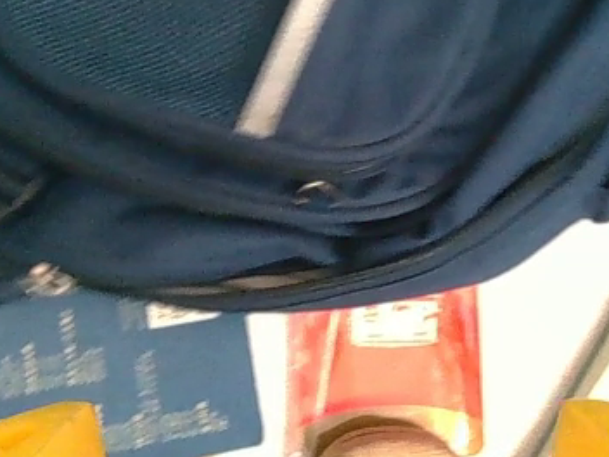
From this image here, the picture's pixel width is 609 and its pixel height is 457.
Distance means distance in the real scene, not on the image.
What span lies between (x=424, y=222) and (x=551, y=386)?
11.8 centimetres

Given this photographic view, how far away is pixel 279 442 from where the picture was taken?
0.861 ft

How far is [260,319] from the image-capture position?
0.27 meters

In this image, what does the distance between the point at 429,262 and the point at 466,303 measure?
0.07m

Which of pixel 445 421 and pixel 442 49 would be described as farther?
pixel 445 421

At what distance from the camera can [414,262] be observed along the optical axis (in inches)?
8.63

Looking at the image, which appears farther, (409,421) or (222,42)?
(409,421)

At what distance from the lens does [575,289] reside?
0.972 ft

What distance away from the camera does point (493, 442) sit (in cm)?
28.2

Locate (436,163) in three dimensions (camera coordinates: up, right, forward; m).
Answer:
(0.021, 0.043, 0.222)

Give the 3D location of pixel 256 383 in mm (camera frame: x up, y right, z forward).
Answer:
(-57, -18, 257)

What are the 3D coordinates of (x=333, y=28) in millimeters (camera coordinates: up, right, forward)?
(62, 9, 206)

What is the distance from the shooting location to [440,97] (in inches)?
8.33

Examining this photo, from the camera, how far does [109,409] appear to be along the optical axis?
247 mm

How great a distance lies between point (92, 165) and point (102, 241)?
0.03m

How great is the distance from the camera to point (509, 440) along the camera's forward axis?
283 millimetres

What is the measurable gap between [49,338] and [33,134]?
3.03 inches

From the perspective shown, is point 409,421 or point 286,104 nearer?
point 286,104

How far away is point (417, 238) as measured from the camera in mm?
219

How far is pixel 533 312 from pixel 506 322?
0.01 m

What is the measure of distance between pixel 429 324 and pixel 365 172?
9.1 centimetres
